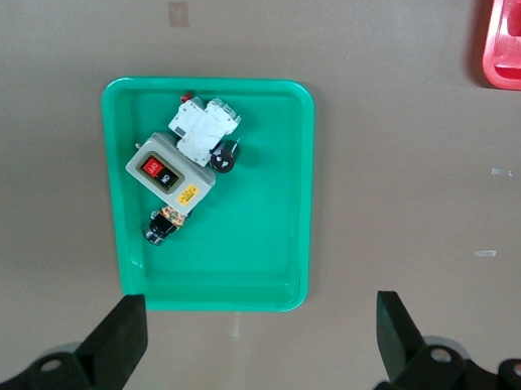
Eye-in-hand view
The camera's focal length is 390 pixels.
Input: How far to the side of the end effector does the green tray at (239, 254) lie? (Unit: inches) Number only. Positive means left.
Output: +2.4
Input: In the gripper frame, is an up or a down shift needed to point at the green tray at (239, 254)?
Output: down
